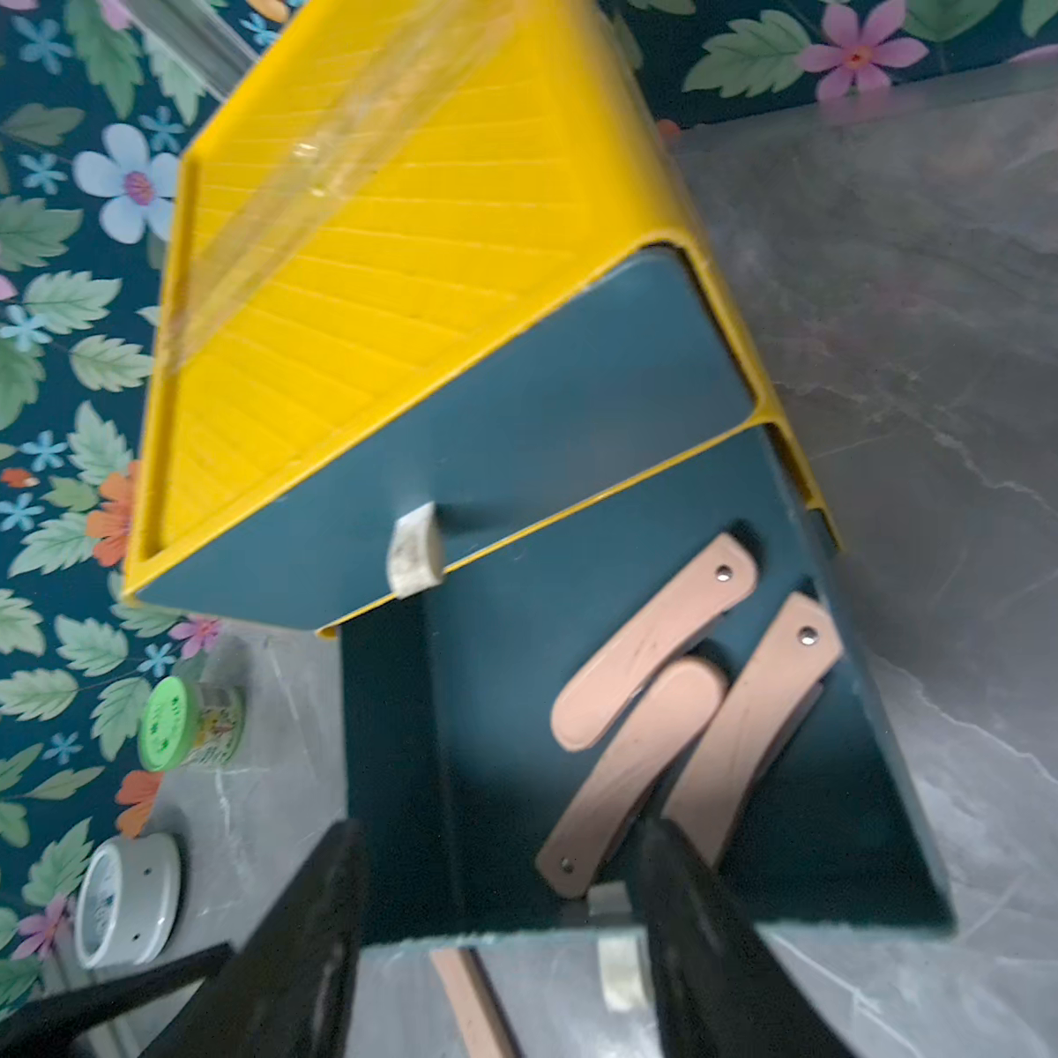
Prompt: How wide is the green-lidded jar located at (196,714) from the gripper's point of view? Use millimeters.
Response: Somewhere near 84 millimeters.

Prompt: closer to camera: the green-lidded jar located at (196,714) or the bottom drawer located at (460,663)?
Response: It looks like the bottom drawer is nearer.

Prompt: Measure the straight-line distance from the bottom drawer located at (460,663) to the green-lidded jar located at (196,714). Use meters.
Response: roughly 0.308 meters

